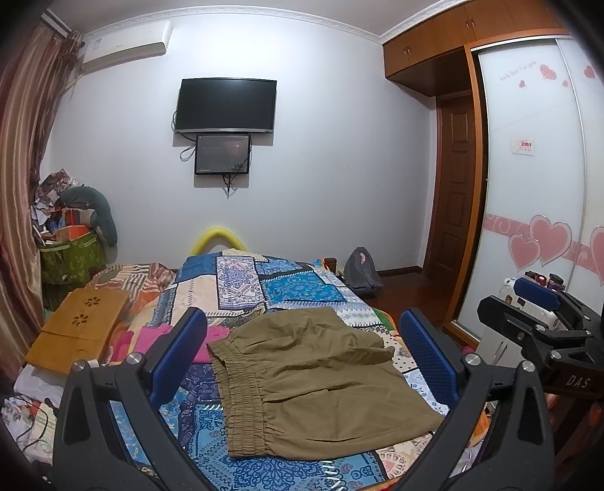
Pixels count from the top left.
(1) How far would I have to move to get from the spot at pixel (154, 293) to the patchwork quilt at (287, 280) in a straight line?
Solution: 649 mm.
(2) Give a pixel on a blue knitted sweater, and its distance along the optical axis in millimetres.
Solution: No blue knitted sweater visible.
(3) Checking: how far is the khaki pants at (313, 378) from my camera right now?
Solution: 369 mm.
